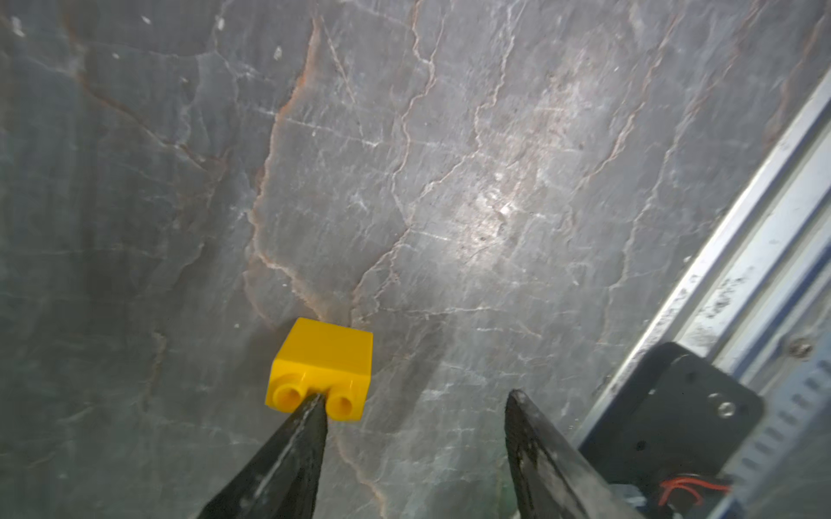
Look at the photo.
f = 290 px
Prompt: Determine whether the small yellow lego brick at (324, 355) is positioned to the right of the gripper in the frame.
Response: No

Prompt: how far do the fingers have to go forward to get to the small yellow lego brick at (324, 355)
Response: 0.4 inches

